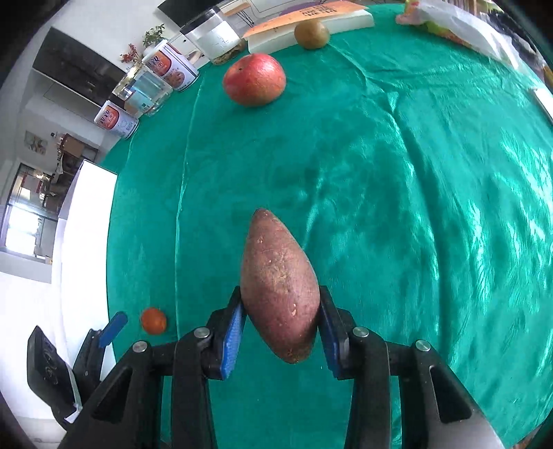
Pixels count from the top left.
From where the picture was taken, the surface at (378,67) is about 7.1 in away.
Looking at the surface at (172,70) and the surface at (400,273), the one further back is the surface at (172,70).
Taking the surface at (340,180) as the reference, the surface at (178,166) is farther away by 4.3 in.
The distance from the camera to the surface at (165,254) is 10.0 in.
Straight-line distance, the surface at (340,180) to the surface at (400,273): 3.7 in.
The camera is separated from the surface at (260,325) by 3.7 in.
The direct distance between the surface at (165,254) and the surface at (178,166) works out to 5.3 in.
